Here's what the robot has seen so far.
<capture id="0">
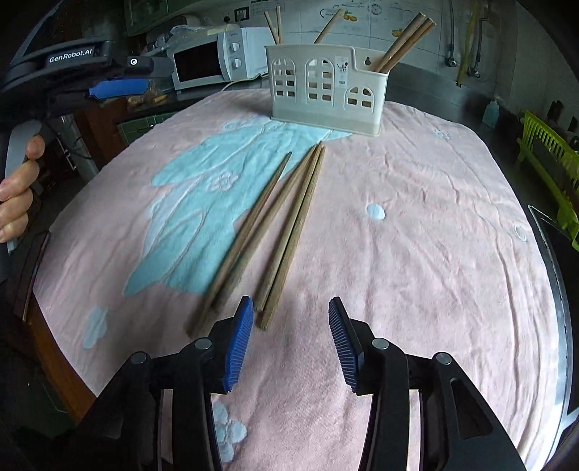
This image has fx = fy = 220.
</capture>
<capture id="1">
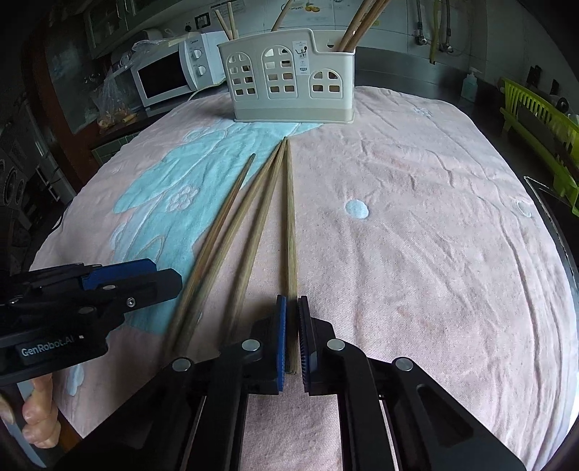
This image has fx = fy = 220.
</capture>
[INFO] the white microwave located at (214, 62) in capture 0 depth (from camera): 64.3 centimeters
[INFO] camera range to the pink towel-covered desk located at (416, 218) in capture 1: 16.1 centimeters
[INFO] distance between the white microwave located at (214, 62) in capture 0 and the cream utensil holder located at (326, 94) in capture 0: 73.6 centimeters
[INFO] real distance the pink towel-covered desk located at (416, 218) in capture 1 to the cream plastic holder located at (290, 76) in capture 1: 24.3 centimeters
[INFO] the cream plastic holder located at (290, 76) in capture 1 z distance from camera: 23.7 centimeters
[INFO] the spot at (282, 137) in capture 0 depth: 30.3 centimeters
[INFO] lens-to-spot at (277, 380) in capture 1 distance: 6.7 centimeters
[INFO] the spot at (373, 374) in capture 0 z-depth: 6.6 centimeters
